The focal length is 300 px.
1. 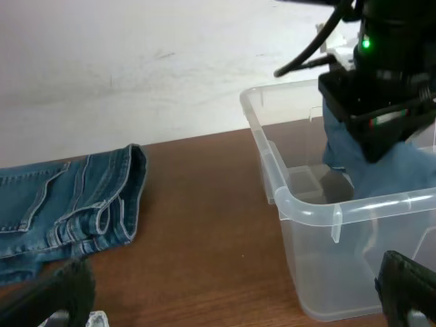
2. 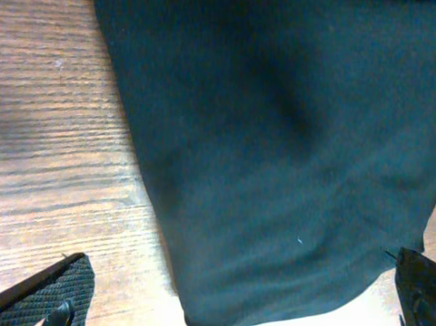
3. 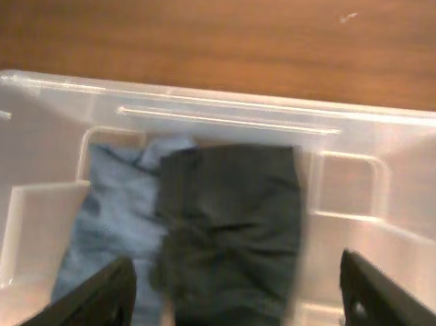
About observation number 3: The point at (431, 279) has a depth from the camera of 24.2 centimetres.
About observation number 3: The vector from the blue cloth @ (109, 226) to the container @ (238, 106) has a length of 18.4 centimetres.
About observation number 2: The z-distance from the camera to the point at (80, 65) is 10.8 centimetres.
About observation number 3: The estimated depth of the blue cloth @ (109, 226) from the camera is 30.4 centimetres.
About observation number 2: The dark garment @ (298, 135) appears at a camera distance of 14.3 centimetres.
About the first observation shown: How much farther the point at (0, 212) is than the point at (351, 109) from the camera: 18.4 centimetres.
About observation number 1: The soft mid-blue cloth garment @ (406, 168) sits 23.5 centimetres from the camera.
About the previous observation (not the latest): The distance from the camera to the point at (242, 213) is 15.2 centimetres.
